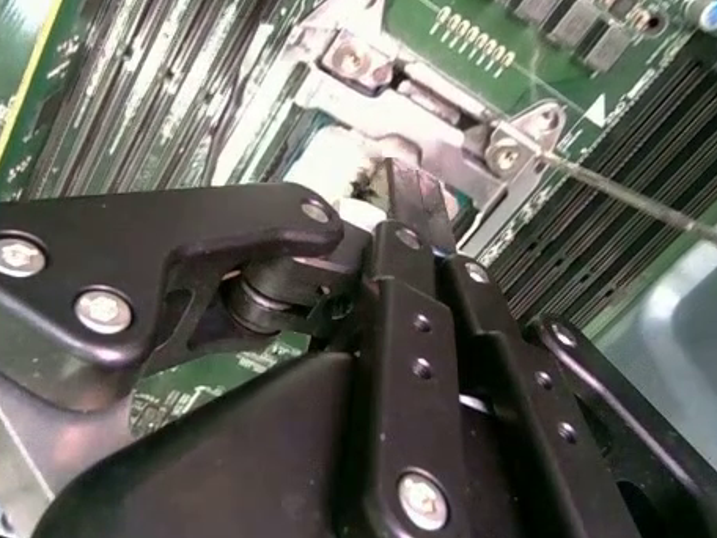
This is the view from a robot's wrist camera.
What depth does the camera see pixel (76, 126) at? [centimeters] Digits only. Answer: 15.1
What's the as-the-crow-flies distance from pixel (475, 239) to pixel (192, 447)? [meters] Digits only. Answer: 0.124
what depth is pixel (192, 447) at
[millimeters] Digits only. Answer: 64
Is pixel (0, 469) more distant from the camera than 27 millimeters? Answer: Yes.
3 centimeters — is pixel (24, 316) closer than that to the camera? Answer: No.
